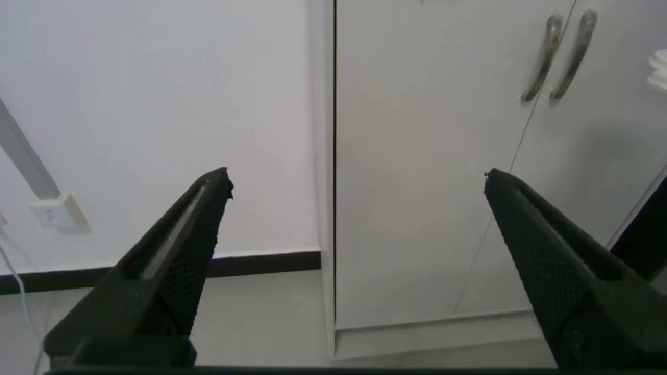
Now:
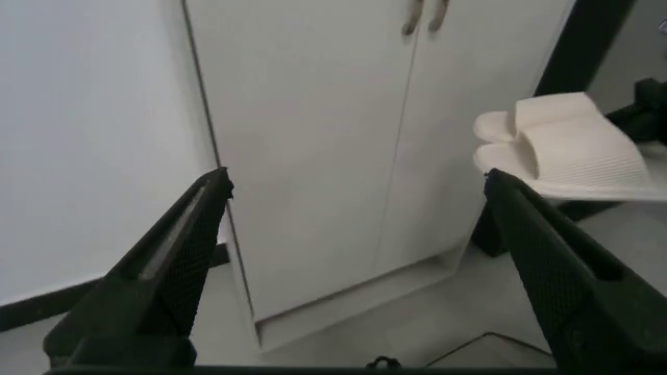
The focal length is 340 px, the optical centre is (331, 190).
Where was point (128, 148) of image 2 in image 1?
[264, 159]
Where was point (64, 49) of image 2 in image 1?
[238, 80]
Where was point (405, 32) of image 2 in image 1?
[525, 98]
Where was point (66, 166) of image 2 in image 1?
[218, 166]
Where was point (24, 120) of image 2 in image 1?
[200, 128]
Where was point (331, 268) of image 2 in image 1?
[414, 298]
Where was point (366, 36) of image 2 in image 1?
[485, 100]
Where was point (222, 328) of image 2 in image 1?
[304, 327]
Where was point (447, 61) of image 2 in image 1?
[565, 127]
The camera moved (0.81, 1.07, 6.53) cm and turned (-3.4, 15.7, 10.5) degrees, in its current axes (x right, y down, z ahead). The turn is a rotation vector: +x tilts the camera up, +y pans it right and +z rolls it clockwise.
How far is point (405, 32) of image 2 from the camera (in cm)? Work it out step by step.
Match in image 1: (525, 98)
Lens distortion: small
Without the rotation = (525, 98) rotated by (3.4, -15.7, -10.5) degrees = (399, 63)
Shift in y = 63 − 32 = 31 px
Pixels from centre = 63 − 190 = -127 px
Depth = (focal length × move down − pixels from centre × move ahead) ÷ shift = (340 × 1.07 − (-127) × 6.53) ÷ 31 = (363.8 − (-829.31)) ÷ 31 = 1193.11 ÷ 31 = 38.5 cm
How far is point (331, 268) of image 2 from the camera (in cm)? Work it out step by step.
Match in image 1: (414, 298)
Lens distortion: small
Without the rotation = (414, 298) rotated by (3.4, -15.7, -10.5) degrees = (335, 265)
Shift in x = 335 − 331 = 4 px, too small to triangulate
Depth ≈ 60.5 cm
